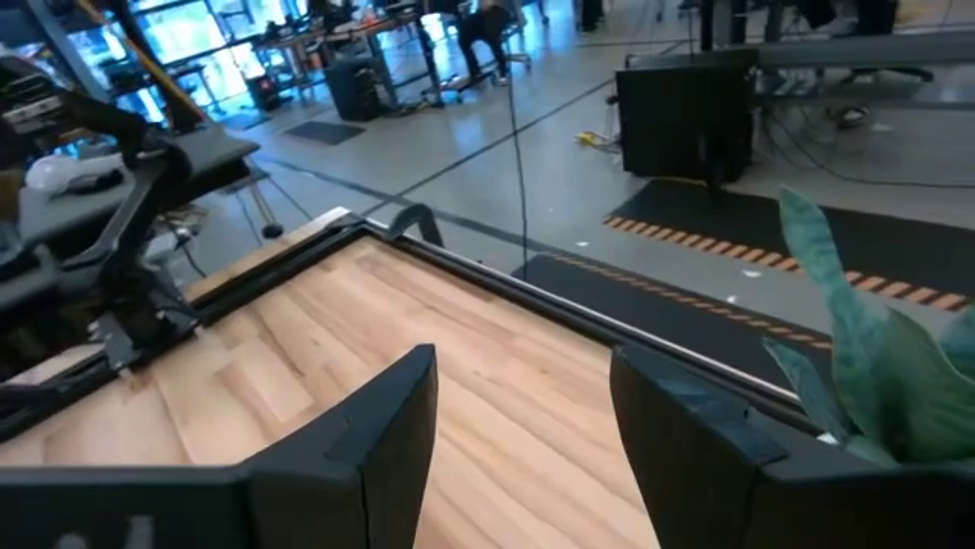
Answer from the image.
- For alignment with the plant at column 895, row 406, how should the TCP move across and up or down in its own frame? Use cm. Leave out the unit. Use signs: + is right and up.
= [+18.1, -8.1]
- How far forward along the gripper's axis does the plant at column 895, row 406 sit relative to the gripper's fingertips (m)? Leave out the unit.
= 0.096
